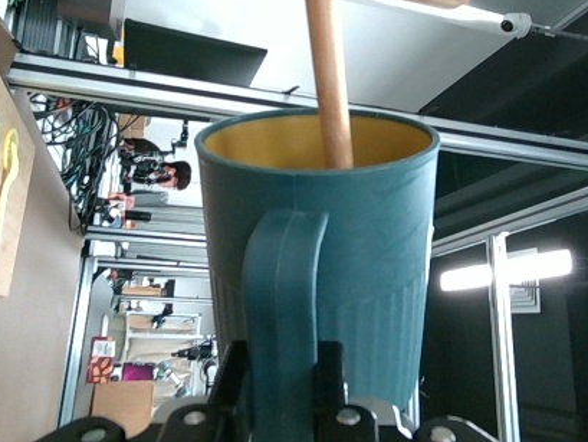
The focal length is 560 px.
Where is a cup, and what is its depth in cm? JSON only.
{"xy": [335, 274], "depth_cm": 14.3}
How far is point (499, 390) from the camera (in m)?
1.440
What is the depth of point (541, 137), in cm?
95.7
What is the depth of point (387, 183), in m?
0.140
